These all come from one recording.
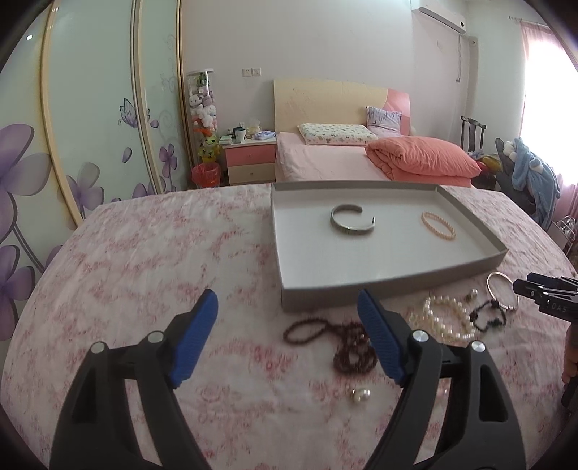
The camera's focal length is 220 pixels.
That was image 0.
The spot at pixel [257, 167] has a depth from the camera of 73.5 inches.
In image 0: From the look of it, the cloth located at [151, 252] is 10.0 inches from the camera.
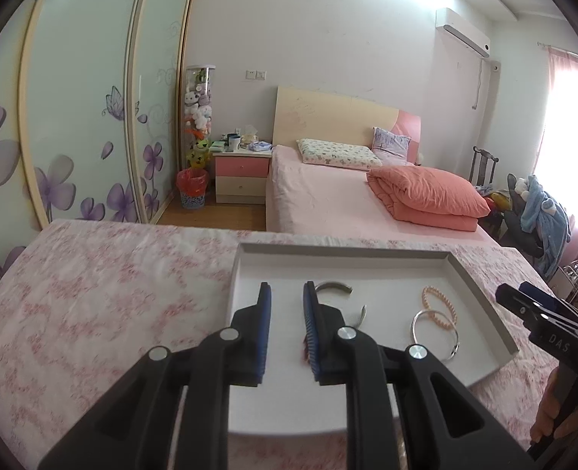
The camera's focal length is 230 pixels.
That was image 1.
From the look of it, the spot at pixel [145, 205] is 54.9 inches from the camera.
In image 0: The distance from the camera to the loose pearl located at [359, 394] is 4.8 inches.
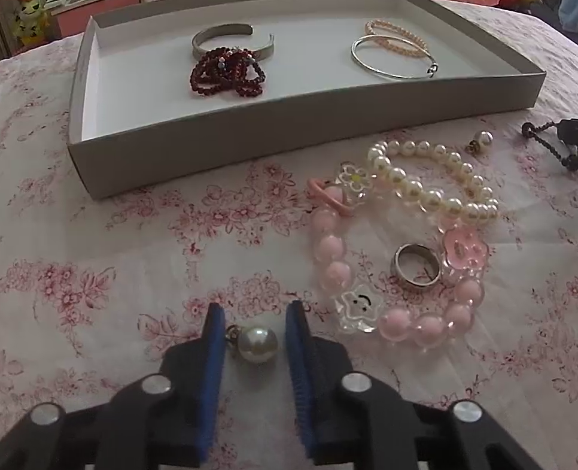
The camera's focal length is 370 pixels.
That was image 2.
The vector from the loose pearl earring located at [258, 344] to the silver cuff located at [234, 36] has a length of 10.1 inches.
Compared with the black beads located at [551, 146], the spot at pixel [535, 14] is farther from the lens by 48.5 inches.
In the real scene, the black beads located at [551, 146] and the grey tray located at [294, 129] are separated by 7.2 inches, point to point.
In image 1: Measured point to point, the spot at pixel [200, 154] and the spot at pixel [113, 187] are 35.4 inches apart.
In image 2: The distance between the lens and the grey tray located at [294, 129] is 6.7 inches.
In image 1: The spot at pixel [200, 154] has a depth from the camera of 69.5 inches.
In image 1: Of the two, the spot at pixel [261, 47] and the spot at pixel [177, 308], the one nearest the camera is the spot at pixel [177, 308].
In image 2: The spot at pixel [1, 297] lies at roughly 4.8 inches from the camera.
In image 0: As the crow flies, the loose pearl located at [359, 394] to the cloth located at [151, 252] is 11.1 inches.
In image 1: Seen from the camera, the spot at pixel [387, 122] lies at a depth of 74.8 inches.
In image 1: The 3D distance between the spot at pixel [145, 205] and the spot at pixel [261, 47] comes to 62.4 inches.
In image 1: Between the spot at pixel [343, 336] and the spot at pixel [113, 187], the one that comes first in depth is the spot at pixel [343, 336].
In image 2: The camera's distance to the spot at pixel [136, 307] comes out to 5.0 inches.
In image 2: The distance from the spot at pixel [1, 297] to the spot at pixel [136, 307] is 2.7 inches.
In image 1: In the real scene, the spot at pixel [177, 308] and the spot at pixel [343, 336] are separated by 7.9 inches, point to point.
